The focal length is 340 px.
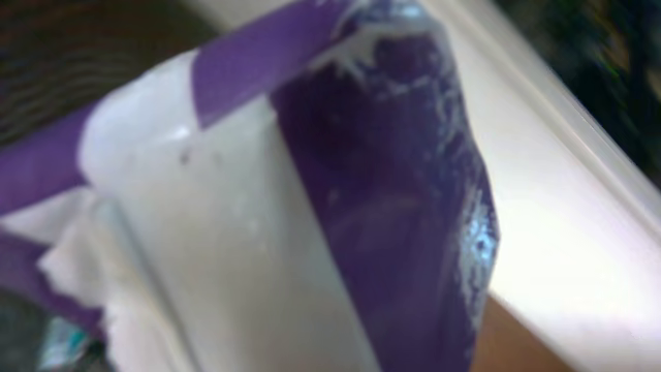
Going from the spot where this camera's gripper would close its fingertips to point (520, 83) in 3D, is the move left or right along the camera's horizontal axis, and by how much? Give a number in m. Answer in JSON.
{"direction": "right", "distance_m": 0.250}

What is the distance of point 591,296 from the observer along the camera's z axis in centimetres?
66.4

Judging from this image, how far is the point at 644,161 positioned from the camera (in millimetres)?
486

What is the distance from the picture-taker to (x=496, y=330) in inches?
30.98

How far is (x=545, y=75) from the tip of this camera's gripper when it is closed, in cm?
47.8

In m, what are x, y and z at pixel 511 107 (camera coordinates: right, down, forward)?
(0.252, -0.110, 0.466)

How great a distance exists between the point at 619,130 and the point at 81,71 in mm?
703

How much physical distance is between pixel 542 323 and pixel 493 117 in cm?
62.0

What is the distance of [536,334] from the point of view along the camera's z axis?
85.9 centimetres

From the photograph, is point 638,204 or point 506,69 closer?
point 506,69

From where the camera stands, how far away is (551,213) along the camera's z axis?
56.4cm

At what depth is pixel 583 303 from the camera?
69.2 centimetres

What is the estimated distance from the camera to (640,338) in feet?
2.26

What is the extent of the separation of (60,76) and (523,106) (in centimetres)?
56.9

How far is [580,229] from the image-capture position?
1.837ft

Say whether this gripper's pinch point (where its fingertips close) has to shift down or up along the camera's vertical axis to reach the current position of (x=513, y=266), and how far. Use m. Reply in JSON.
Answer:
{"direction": "down", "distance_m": 0.135}

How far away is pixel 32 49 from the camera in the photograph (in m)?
0.32

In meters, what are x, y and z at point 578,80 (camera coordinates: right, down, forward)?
(0.338, -0.145, 0.454)

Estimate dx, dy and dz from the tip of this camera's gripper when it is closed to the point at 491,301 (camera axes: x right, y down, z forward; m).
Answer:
(0.390, 0.246, 0.717)

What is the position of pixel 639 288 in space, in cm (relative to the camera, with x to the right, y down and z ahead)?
(55.2, 18.3, 59.4)

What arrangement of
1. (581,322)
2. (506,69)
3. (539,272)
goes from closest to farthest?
(506,69) < (539,272) < (581,322)

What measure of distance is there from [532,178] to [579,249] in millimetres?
185

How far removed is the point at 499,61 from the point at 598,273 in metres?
0.46

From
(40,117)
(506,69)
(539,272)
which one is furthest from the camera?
(539,272)

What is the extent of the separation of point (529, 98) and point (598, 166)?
0.489 feet

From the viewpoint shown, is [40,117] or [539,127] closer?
[40,117]
